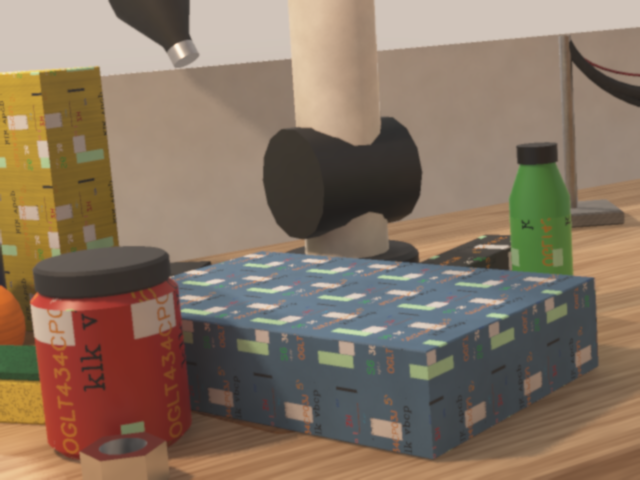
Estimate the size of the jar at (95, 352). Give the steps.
Actual size ≈ 8.0 cm
Opposite edges: (38, 360), (183, 342)
Apparent size = √((183 − 38)² + (360 − 342)²) = 146 px
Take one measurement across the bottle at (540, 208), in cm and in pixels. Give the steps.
Actual size ≈ 4.4 cm
Opposite edges: (509, 210), (570, 208)
Apparent size = √((570 − 509)² + (210 − 208)²) = 61 px
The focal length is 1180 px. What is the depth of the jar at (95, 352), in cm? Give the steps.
Distance = focal length × actual size / apparent size = 1180 × 8.0 / 146 = 64.7 cm
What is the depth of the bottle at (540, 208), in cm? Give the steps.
Distance = focal length × actual size / apparent size = 1180 × 4.4 / 61 = 85.1 cm
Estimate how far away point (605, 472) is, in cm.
60.2
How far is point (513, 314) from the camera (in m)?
0.664
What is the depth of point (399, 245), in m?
1.022
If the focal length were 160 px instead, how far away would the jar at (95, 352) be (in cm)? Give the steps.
Distance = focal length × actual size / apparent size = 160 × 8.0 / 146 = 8.8 cm
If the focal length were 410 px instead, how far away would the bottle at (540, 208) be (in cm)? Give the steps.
Distance = focal length × actual size / apparent size = 410 × 4.4 / 61 = 29.6 cm
